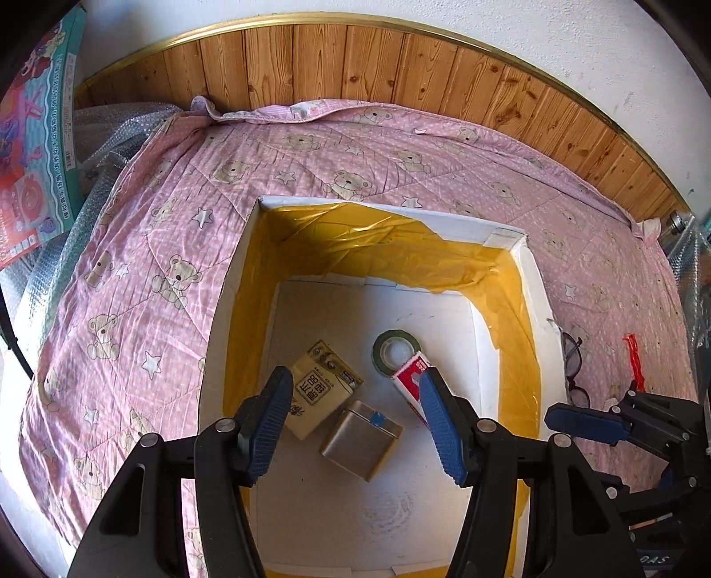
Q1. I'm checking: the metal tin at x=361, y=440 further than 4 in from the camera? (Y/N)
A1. Y

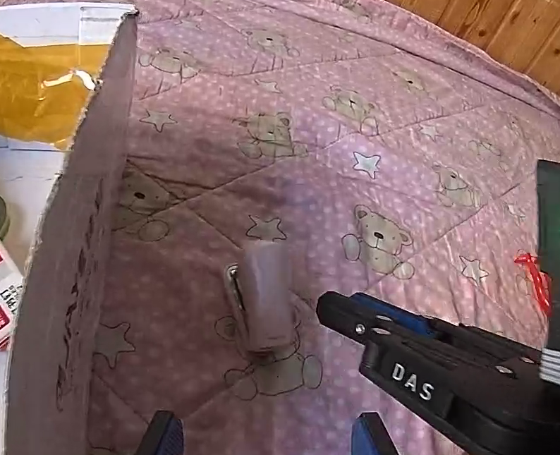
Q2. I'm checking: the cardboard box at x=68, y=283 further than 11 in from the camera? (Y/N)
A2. N

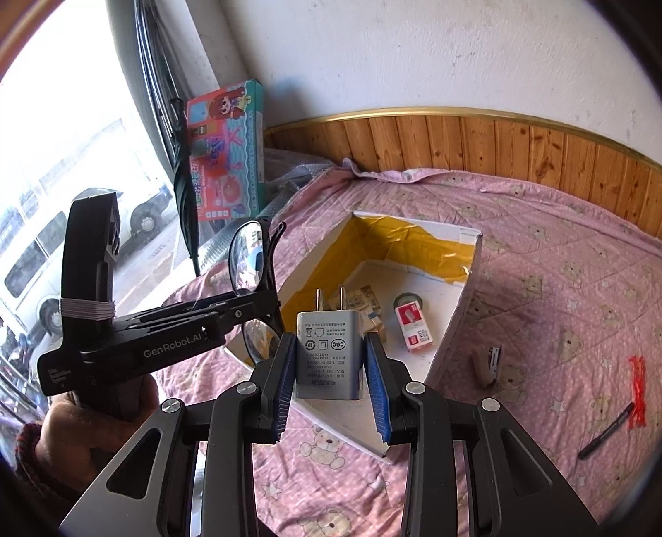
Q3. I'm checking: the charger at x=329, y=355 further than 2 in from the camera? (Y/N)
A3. Y

